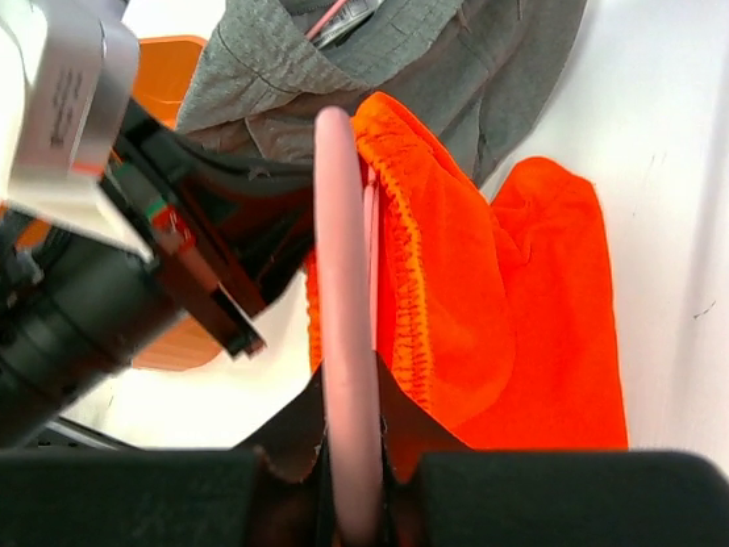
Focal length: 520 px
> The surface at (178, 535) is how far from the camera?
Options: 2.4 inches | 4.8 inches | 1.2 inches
1.2 inches
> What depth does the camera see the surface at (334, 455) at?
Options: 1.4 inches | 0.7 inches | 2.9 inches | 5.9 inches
2.9 inches
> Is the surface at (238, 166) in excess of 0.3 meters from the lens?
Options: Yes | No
No
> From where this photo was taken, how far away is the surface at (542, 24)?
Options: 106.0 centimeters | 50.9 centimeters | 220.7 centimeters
50.9 centimeters
